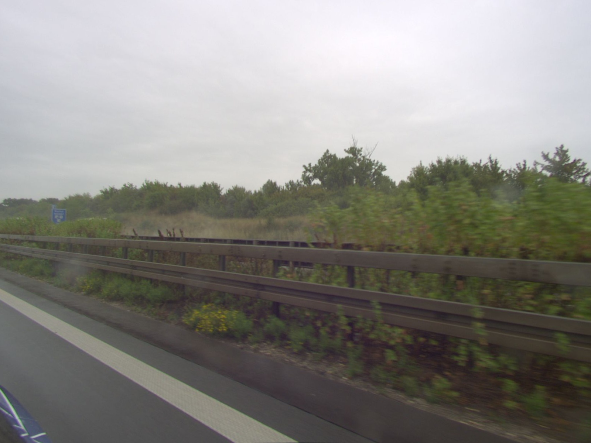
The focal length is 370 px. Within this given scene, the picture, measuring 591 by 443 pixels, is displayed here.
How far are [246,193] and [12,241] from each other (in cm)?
5323

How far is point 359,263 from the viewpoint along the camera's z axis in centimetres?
435

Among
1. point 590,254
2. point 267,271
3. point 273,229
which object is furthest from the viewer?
point 273,229

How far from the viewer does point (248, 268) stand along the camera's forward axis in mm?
9624

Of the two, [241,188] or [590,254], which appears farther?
[241,188]

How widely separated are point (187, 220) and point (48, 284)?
183ft

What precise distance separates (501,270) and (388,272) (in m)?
1.35

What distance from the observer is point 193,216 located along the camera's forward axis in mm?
64022

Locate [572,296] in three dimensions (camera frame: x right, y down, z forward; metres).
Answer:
(2.36, 0.63, 3.10)

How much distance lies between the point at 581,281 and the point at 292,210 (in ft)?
166

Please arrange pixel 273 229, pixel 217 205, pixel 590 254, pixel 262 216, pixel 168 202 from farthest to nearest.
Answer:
pixel 168 202 > pixel 217 205 > pixel 262 216 > pixel 273 229 > pixel 590 254

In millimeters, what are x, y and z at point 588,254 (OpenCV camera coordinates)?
(2469, 267, 3072)

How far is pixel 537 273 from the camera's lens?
313 centimetres

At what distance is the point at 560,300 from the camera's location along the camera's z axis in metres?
3.09

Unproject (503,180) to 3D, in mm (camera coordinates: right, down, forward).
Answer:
(19372, -3716, 34085)

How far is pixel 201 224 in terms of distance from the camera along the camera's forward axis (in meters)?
55.3

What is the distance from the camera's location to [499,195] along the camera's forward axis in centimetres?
3331

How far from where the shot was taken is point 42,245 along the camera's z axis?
13.5 metres

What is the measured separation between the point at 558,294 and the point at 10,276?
14665mm

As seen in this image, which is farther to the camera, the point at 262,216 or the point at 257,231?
the point at 262,216

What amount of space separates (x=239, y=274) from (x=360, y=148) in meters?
7.31

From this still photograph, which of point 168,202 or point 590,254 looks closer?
point 590,254

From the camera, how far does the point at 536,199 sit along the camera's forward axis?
2980 cm
